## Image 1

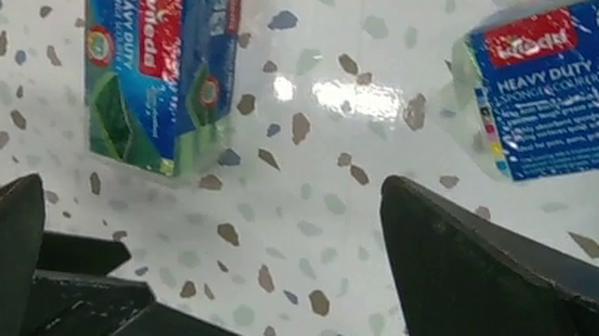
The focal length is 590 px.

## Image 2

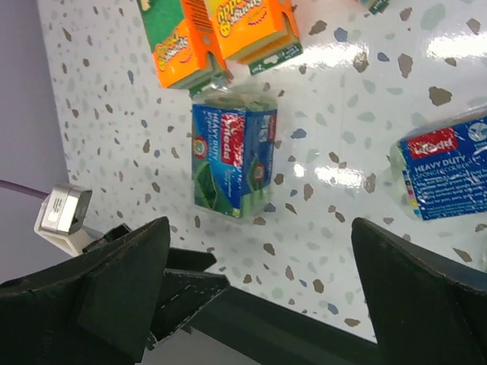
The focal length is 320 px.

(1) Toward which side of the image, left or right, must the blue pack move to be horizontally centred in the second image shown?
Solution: left
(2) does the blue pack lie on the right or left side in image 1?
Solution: right
